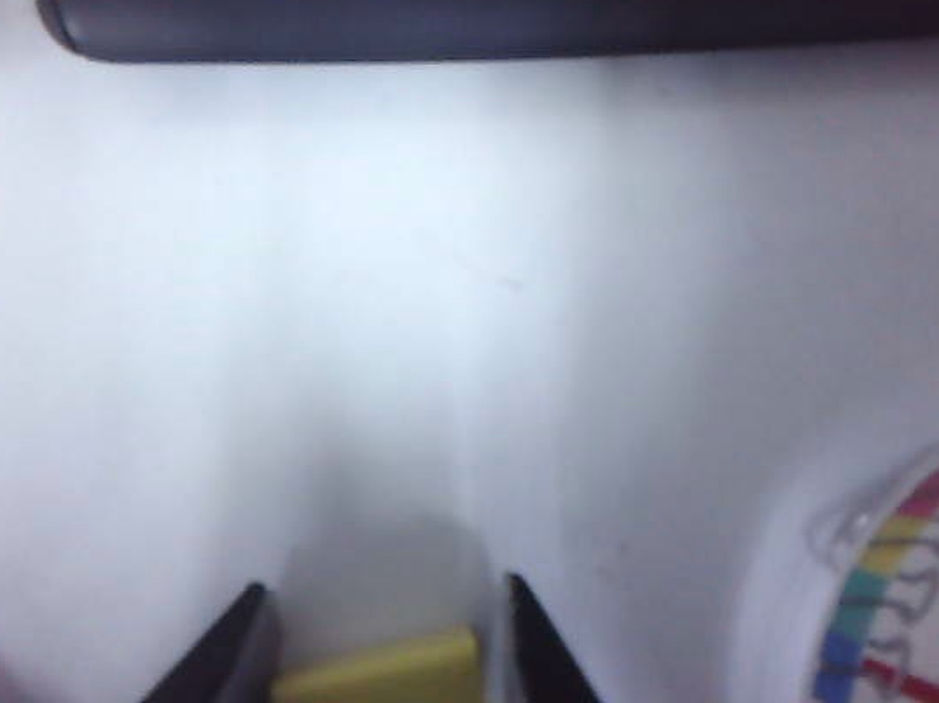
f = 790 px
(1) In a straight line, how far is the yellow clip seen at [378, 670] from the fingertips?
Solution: 1.0cm
